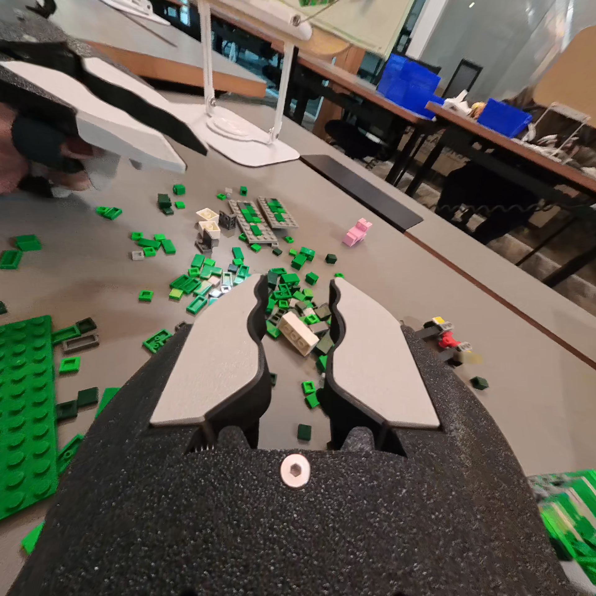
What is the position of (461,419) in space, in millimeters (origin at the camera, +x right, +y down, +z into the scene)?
(41, 30, 62)

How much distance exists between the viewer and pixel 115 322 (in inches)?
6.47

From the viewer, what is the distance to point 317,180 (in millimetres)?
435

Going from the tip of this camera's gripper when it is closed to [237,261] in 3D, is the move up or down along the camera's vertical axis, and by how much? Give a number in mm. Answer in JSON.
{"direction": "up", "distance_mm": 25}

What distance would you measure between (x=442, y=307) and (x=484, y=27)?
3999mm

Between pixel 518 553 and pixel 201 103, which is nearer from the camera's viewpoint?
pixel 518 553

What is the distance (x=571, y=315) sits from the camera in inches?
15.31

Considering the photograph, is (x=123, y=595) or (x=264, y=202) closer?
(x=123, y=595)

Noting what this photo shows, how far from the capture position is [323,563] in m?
0.039

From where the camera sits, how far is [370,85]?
5.863 feet

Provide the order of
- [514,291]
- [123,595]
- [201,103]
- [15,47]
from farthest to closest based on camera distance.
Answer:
[201,103]
[514,291]
[15,47]
[123,595]

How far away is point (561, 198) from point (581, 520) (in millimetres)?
1565

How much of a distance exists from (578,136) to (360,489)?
1821 mm

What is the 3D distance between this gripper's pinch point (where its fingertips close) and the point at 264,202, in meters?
0.206

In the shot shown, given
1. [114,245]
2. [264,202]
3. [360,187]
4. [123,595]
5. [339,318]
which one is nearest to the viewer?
[123,595]

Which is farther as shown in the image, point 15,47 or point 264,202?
point 264,202

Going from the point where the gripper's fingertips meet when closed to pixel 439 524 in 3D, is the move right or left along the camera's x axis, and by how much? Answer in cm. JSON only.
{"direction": "right", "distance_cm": 2.4}

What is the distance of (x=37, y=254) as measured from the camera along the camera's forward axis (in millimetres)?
180

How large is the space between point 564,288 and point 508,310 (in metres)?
3.127

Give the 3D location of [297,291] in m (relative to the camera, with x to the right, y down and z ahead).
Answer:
(0.000, -0.005, 0.225)

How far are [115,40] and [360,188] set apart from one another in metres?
0.506

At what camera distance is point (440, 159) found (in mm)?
3316

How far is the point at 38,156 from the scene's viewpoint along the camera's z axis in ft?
0.501

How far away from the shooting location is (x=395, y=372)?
0.075 meters

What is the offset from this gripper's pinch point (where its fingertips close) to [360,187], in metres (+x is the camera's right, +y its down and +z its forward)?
(0.119, -0.202, 0.335)

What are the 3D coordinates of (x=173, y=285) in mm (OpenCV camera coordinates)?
(-96, -10, 194)

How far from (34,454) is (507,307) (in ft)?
1.554
